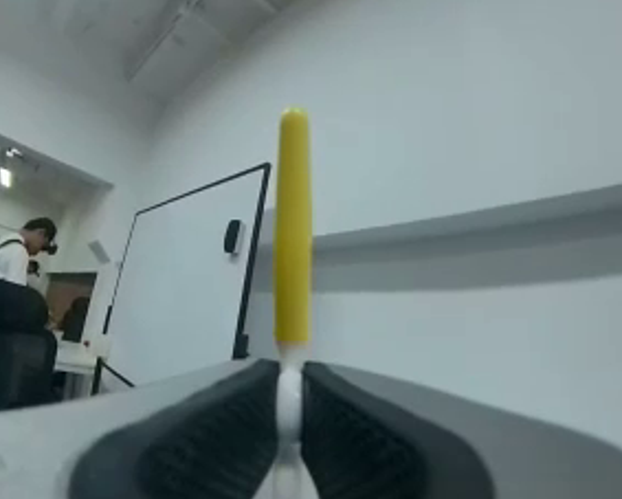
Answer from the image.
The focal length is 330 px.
- deeper of the spot at (126, 165) and the spot at (275, 95): spot at (126, 165)
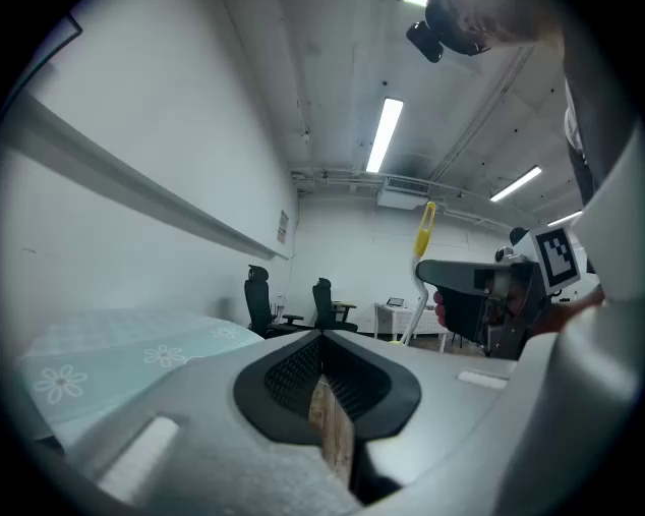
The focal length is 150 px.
- deeper of the spot at (280, 289) and the spot at (341, 199): spot at (341, 199)
